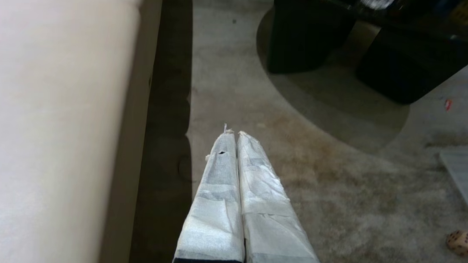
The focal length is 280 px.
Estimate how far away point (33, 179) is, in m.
0.296
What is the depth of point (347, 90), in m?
1.060
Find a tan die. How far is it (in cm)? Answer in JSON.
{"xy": [463, 242], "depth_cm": 71.9}
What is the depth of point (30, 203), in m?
0.282
